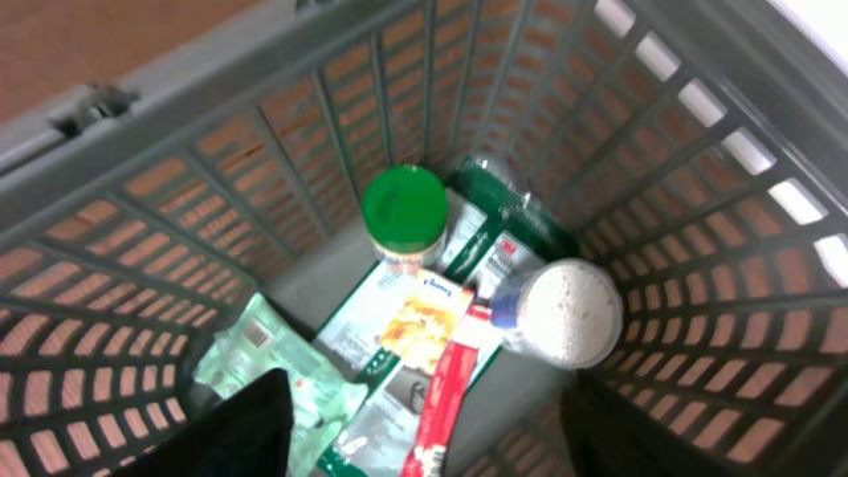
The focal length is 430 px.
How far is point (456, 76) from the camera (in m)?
0.304
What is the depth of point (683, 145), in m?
0.255
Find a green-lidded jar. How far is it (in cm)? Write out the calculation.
Pixel: (404, 206)
Edge pixels: (365, 218), (447, 218)
Size in pixels = 447 - 365 = 82 px
Real size: about 6.2 cm
Distance from the camera = focal length * real size / size in pixels = 430 * 6.2 / 82 = 32.5 cm
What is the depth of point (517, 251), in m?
0.410
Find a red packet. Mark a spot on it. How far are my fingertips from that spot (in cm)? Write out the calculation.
Where the fingertips would meet: pixel (422, 391), depth: about 9.5 cm
Red packet: pixel (455, 369), depth: about 37.0 cm
Ahead = object depth - fingertip depth = 37.0 - 9.5 = 27.5 cm
Right of the fingertips: about 2.5 cm
Down from the fingertips: about 7.8 cm
Distance = sqrt(ahead^2 + right^2 + down^2) = sqrt(27.5^2 + 2.5^2 + 7.8^2) = 28.7 cm
